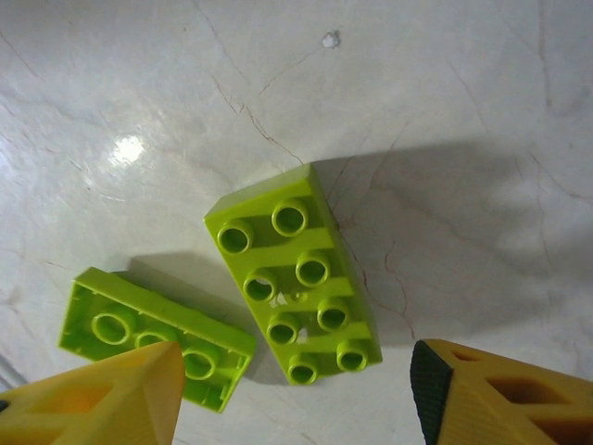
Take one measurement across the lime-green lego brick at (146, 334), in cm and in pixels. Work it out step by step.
Actual size ≈ 6.4 cm
Edges: (69, 303), (242, 374)
Size in the image = √((242 − 69)² + (374 − 303)²) = 187 px
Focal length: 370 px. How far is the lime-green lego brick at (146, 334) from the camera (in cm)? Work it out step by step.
Distance from the camera = focal length × actual size ÷ size in the image = 370 × 6.4 ÷ 187 = 12.7 cm
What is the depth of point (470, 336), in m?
0.129
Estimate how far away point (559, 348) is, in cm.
12.8
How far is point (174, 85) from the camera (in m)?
0.106
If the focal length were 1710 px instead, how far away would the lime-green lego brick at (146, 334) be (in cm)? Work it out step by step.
Distance from the camera = focal length × actual size ÷ size in the image = 1710 × 6.4 ÷ 187 = 58.5 cm
